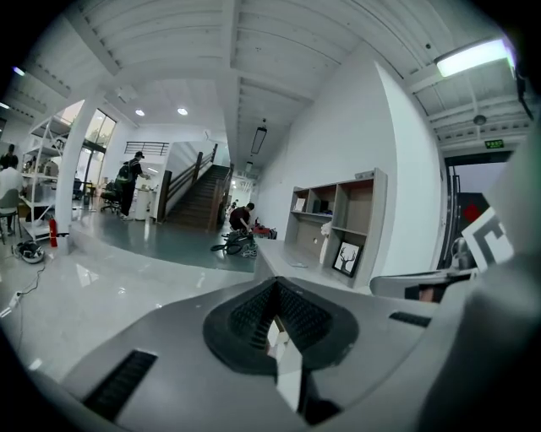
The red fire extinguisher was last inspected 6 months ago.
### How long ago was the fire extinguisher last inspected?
6 months ago

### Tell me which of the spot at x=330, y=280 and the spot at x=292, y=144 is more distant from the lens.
the spot at x=292, y=144

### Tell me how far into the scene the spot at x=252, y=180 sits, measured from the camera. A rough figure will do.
4.4 m

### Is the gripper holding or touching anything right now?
It's hard to say for sure, but a pale, pointed strip is visible between its dark fingers.

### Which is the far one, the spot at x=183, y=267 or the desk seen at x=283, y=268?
the spot at x=183, y=267

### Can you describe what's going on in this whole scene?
This is a fisheye view of a bright, white-walled indoor space with a glossy floor, a staircase in the background and a shelving unit against the wall on the right. A few people are around, including one in dark clothes standing on the left and another bending over near the middle. The dark, ridged fingers of a gripper are in the foreground.

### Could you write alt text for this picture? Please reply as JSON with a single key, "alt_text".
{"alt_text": "Fisheye view from a gripper of a bright white room with a staircase, shelves and several people in the background."}

